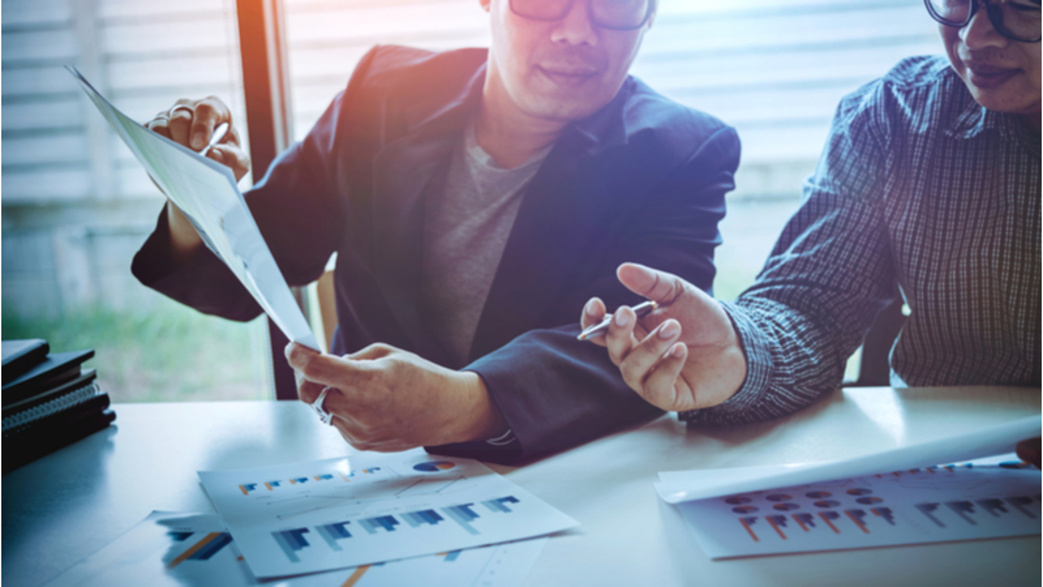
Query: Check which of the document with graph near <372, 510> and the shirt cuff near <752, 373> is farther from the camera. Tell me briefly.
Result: The shirt cuff is deeper.
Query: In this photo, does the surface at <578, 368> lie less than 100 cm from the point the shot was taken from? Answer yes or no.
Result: yes
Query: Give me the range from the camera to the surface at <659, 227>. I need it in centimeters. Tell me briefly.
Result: It's about 86.6 cm away.
